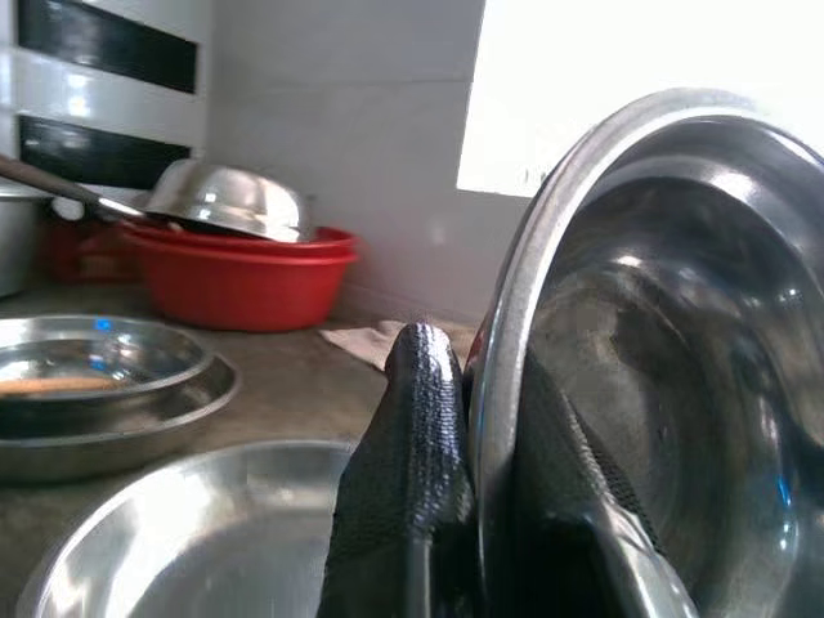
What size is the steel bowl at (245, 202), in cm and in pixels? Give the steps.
Physical size ~ 17.4 cm
Edges: (158, 184), (309, 216)
Apparent size = sqrt((309 - 158)**2 + (216 - 184)**2) = 154 px
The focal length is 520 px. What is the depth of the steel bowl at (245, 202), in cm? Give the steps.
Distance from the camera = focal length * physical size / apparent size = 520 * 17.4 / 154 = 58.8 cm
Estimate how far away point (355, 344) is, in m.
0.59
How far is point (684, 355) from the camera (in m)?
0.14
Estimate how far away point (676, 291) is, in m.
0.14
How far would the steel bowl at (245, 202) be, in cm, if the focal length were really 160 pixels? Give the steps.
Distance from the camera = focal length * physical size / apparent size = 160 * 17.4 / 154 = 18.1 cm
